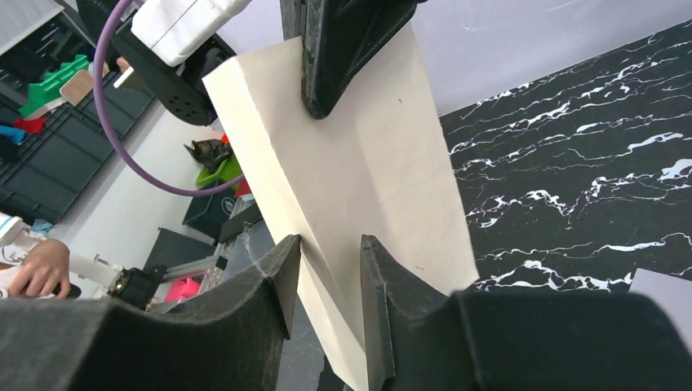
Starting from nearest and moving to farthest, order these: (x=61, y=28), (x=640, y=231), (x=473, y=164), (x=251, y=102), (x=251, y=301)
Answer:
1. (x=251, y=301)
2. (x=251, y=102)
3. (x=640, y=231)
4. (x=473, y=164)
5. (x=61, y=28)

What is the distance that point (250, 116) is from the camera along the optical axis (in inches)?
4.71

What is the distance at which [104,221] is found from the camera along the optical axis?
2008mm

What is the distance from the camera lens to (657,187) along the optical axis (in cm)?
40.5

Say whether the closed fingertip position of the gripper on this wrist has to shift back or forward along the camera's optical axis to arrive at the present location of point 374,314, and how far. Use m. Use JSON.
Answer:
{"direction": "back", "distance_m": 0.057}

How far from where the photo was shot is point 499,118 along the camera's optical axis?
617 millimetres

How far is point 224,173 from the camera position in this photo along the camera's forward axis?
238.5 centimetres

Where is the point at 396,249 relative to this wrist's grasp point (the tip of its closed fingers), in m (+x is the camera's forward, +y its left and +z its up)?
(0.025, -0.032, -0.007)

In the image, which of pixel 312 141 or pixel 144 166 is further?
pixel 144 166

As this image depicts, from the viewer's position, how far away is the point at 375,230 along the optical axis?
163mm

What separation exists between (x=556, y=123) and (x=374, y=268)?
55.6 centimetres

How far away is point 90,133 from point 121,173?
0.27 meters

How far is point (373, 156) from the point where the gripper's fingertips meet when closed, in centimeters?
4.3

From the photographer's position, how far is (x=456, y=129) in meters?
0.67

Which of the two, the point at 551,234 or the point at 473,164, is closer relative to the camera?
the point at 551,234

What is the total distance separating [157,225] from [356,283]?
7.998 feet

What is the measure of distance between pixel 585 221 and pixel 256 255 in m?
0.65

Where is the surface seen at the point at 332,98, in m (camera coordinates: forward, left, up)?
(0.131, 0.005, 0.037)

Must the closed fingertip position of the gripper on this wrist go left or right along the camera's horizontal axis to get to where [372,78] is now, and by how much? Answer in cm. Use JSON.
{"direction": "right", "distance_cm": 1.9}

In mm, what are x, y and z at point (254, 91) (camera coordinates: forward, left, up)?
(114, 30, 35)

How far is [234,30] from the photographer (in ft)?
2.29

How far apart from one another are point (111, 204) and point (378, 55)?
2.36 meters

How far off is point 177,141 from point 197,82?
2372 millimetres

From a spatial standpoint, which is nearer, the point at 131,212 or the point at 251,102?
the point at 251,102

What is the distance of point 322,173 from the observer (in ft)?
0.45

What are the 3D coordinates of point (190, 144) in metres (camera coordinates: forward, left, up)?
(2.580, 1.143, 0.400)

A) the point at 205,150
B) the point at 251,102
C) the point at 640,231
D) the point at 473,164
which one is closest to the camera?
the point at 251,102
